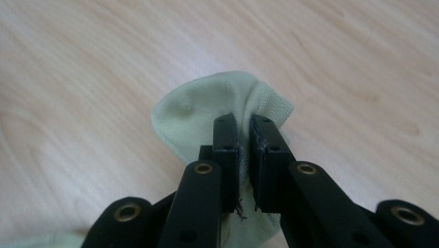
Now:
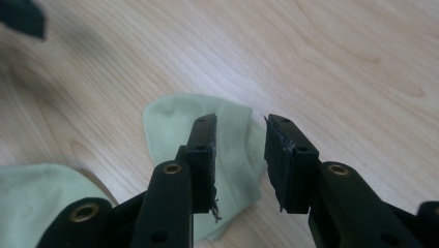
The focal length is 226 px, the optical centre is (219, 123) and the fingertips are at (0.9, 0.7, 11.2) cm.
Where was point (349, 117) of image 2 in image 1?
[353, 158]
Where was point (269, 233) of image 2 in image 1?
out of view
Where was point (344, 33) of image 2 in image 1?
[343, 70]
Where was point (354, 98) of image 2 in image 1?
[357, 139]
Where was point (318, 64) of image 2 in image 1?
[321, 104]
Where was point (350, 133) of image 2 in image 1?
[355, 175]
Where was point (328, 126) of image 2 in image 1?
[334, 169]
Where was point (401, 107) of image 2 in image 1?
[400, 147]
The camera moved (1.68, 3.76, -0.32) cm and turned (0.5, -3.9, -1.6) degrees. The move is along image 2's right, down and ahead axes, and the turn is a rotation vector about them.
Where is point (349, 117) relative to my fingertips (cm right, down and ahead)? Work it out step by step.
In image 1: (353, 158)
Lens distortion: small
Without the rotation = (353, 158) rotated by (-0.5, 3.9, 1.6) degrees = (374, 166)
Disparity in y = 166 - 117 = 49 px
Pixels from centre = 166 - 123 = 43 px
Depth = (focal length * move down - pixels from centre * move ahead) / disparity = (226 * 3.76 - 43 * (-0.32)) / 49 = (849.76 - (-13.76)) / 49 = 863.52 / 49 = 17.6 cm
Right of the camera = (x - centre x) * depth / focal length = (349 - 219) * 17.6 / 226 = 10.1 cm
Down from the camera = (y - centre y) * depth / focal length = (117 - 123) * 17.6 / 226 = -0.5 cm
From the fingertips = (right, down, depth) - fingertips = (10.1, -0.5, 17.6) - (0.9, 0.7, 11.2) = (9.2, -1.2, 6.4) cm
If I closed now, would that point be between the fingertips? no
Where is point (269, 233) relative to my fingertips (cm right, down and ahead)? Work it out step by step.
In image 1: out of view, so can't triangulate
Depth by eye ≈ 14.4 cm
Right of the camera = (x - centre x) * depth / focal length = (269 - 219) * 14.4 / 226 = 3.2 cm
Down from the camera = (y - centre y) * depth / focal length = (233 - 123) * 14.4 / 226 = 7.0 cm
From the fingertips = (right, down, depth) - fingertips = (3.2, 7.0, 14.4) - (0.9, 0.7, 11.2) = (2.3, 6.3, 3.2) cm
If I closed now, would that point be between the fingertips? no
